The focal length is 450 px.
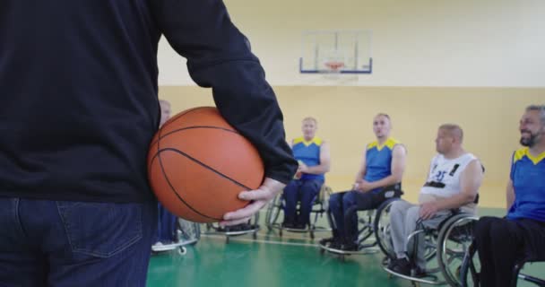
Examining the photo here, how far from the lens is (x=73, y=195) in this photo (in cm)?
77

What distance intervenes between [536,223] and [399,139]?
5.78m

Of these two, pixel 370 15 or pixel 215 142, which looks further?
pixel 370 15

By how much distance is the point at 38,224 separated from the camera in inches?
29.6

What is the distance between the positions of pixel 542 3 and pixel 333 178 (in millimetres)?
4696

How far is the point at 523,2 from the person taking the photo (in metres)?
7.74

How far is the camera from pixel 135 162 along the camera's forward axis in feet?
2.85

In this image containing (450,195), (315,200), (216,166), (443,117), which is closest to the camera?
(216,166)

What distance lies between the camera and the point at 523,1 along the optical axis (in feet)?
25.4

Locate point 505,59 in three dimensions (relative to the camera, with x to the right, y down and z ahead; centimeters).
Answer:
(404, -146, 780)

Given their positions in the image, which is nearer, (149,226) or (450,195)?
(149,226)

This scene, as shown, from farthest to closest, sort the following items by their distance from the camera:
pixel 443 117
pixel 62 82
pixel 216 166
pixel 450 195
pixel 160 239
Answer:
pixel 443 117 → pixel 160 239 → pixel 450 195 → pixel 216 166 → pixel 62 82

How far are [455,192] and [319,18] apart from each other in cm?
581

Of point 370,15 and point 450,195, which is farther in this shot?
point 370,15

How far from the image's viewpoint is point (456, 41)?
313 inches

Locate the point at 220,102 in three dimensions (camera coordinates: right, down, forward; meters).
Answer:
(-0.11, -0.08, 0.91)

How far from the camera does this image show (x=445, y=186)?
132 inches

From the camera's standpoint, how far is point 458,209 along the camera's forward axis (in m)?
3.12

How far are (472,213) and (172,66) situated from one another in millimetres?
7075

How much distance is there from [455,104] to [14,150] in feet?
26.9

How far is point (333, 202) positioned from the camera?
416 centimetres

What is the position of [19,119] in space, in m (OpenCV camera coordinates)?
(-0.44, -0.04, 0.79)

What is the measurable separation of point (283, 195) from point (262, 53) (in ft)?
14.5
